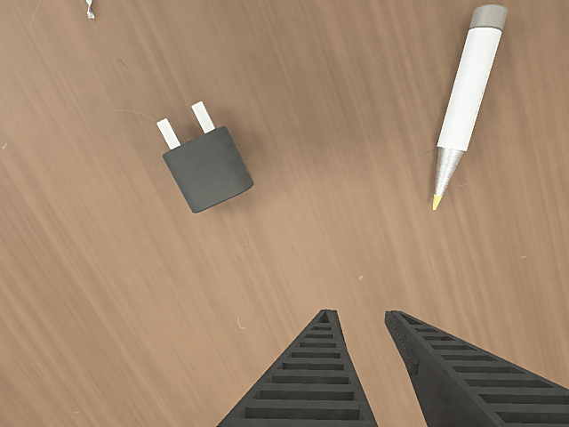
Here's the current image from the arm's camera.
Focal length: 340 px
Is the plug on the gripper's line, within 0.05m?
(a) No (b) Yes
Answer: (a) No
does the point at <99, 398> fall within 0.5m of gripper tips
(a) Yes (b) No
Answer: (a) Yes
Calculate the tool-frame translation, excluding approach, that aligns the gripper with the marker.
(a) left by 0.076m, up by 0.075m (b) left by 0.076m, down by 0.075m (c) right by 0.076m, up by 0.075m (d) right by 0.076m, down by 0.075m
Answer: (c) right by 0.076m, up by 0.075m
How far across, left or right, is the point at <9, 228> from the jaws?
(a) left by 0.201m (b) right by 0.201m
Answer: (a) left by 0.201m
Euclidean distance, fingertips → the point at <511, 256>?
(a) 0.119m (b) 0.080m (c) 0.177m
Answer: (c) 0.177m
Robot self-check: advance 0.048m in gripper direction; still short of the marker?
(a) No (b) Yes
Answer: (b) Yes
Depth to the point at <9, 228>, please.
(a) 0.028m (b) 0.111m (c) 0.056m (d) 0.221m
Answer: (d) 0.221m
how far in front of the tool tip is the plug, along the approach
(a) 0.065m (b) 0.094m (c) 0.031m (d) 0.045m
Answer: (b) 0.094m
